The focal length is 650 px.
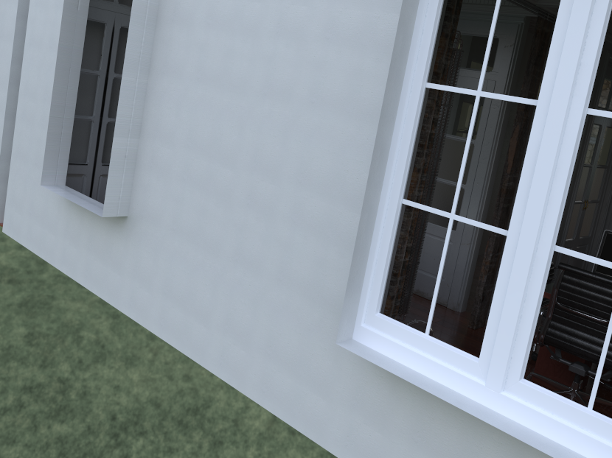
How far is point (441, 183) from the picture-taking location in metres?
6.29

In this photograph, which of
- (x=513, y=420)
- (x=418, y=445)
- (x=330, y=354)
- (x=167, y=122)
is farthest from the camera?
(x=167, y=122)

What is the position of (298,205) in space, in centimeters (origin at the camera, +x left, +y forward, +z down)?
(4, 362, -13)

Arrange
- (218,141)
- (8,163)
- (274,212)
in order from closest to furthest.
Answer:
(274,212) → (218,141) → (8,163)

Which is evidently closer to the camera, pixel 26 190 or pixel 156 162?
pixel 156 162

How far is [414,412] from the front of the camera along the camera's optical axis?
3184 millimetres

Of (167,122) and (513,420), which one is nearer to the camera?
(513,420)

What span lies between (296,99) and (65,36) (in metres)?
2.40

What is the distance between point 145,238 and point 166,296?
0.45 metres

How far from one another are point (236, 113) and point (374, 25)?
3.61 ft

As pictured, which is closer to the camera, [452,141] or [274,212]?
[274,212]

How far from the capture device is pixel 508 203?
564cm

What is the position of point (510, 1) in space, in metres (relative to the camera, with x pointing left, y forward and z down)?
(-1.52, 4.72, -1.69)

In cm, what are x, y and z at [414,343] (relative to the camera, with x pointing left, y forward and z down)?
(-49, 302, 52)

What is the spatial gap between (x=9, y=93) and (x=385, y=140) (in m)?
4.47

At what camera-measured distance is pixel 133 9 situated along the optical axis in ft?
14.1

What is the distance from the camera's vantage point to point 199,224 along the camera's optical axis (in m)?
4.21

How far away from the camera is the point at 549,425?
8.53 feet

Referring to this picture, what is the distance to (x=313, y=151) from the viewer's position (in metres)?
3.53

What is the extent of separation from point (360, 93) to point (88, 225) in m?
2.76

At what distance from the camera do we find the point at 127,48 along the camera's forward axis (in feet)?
14.3

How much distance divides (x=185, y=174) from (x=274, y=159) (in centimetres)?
83

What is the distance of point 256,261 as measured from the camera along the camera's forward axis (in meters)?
3.87
